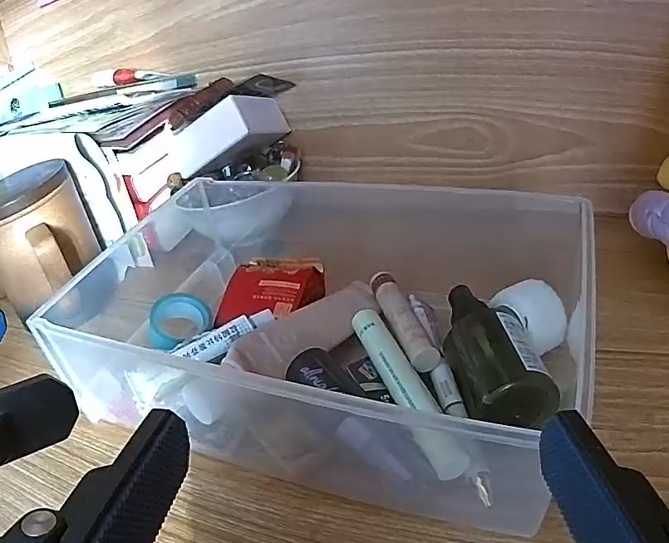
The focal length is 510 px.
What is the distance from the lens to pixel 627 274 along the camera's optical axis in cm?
30.2

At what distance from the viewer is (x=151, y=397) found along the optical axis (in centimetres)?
22.2

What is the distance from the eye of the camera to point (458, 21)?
33.0 cm

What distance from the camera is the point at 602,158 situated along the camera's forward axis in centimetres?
34.4

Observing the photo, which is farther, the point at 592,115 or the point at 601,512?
the point at 592,115

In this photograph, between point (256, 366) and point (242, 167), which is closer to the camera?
point (256, 366)

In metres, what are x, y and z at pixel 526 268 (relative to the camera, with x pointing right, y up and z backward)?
(0.109, 0.002, -0.280)

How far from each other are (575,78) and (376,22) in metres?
0.152

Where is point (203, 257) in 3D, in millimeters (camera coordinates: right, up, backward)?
(-94, 10, -359)

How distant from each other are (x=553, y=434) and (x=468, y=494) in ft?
0.279

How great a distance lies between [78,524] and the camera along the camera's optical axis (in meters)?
0.068

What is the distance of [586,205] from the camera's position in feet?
0.790

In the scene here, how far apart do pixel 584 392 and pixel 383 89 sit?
0.298 m

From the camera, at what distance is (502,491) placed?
0.530 ft

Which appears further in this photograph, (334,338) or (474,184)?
(474,184)

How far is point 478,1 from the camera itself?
0.317m

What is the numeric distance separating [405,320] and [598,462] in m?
0.189

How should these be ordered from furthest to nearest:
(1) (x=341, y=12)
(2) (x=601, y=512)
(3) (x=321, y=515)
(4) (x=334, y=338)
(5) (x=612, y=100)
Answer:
(1) (x=341, y=12) → (5) (x=612, y=100) → (4) (x=334, y=338) → (3) (x=321, y=515) → (2) (x=601, y=512)

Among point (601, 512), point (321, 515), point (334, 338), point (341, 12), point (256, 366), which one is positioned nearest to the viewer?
point (601, 512)

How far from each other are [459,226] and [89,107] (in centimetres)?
30.1

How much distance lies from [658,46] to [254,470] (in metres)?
0.368

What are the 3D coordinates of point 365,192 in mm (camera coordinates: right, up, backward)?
(18, 46, -295)

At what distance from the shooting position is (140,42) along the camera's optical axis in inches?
16.81
